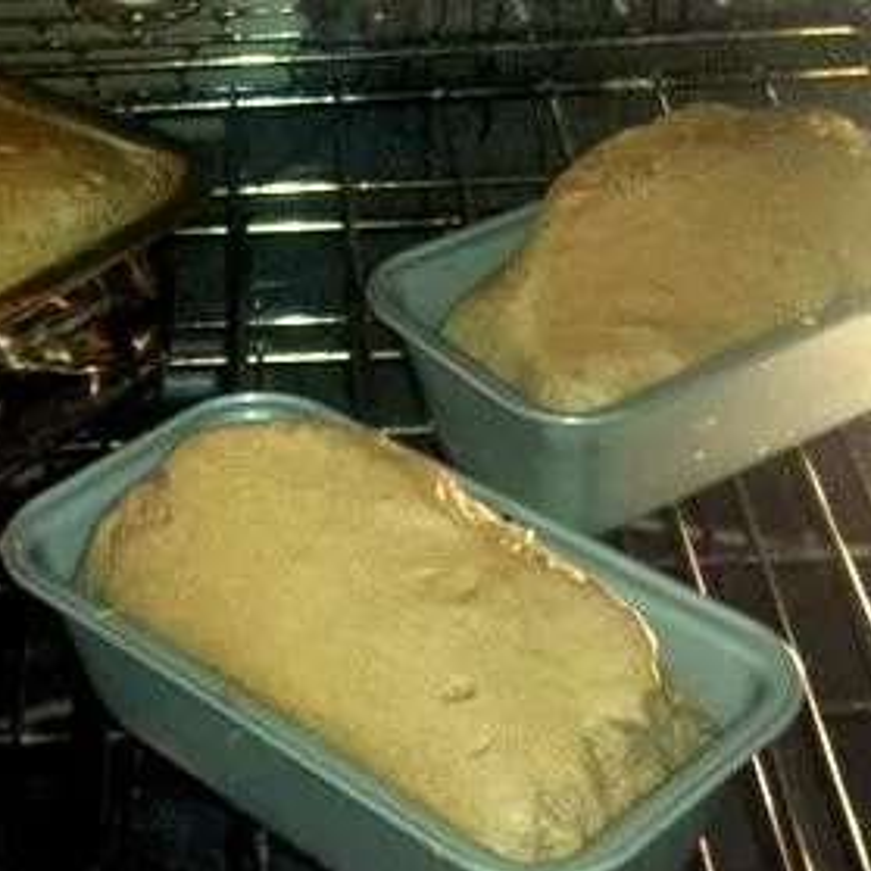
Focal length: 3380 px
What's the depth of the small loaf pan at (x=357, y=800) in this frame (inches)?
The small loaf pan at (x=357, y=800) sits about 27.2 in away.

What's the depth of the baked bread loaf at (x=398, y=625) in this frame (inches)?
The baked bread loaf at (x=398, y=625) sits about 28.4 in away.

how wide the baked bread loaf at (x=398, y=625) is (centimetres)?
My estimate is 6.0 cm.

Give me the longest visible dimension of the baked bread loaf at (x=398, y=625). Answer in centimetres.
It measures roughly 12.9 cm.

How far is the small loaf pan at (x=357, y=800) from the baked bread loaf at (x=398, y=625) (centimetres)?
Just about 4.7 cm.

